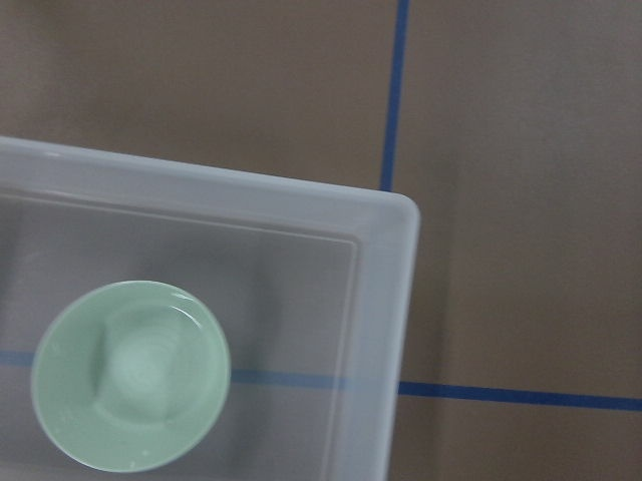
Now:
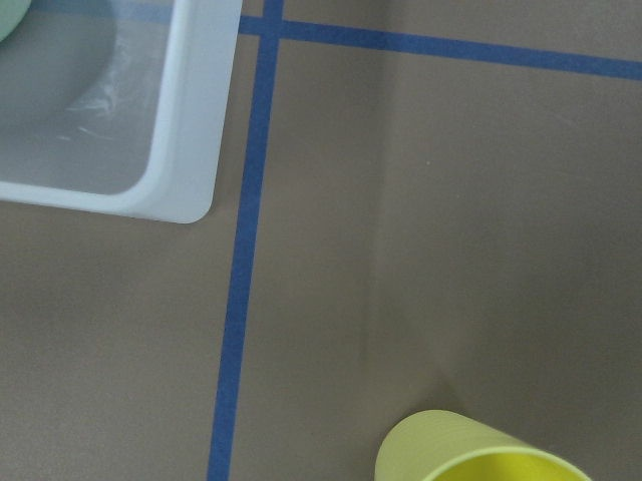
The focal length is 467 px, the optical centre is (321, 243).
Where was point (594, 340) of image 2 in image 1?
out of view
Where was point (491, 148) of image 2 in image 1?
[508, 462]
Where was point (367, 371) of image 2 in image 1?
out of view
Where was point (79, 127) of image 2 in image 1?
[248, 467]
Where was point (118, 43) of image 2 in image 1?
[271, 405]
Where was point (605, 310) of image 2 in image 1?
out of view
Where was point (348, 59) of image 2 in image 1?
[419, 407]
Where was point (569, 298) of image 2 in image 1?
out of view
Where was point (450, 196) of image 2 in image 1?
out of view
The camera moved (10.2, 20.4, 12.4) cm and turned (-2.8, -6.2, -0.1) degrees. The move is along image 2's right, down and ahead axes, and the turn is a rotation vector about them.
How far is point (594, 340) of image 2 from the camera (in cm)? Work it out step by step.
In image 1: out of view, so can't triangulate
Depth by eye ~ 22.8 cm
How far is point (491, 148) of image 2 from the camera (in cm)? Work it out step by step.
In image 1: (508, 462)
Lens distortion: small
Without the rotation = (508, 462) rotated by (2.8, 6.2, 0.1) degrees = (564, 445)
Shift in y = 445 - 148 = 297 px
Pixels from centre = 445 - 243 = 202 px
Depth = (focal length * move down - pixels from centre * move ahead) / shift = (467 * 20.4 - 202 * 12.4) / 297 = (9526.8 - 2504.8) / 297 = 7022 / 297 = 23.6 cm
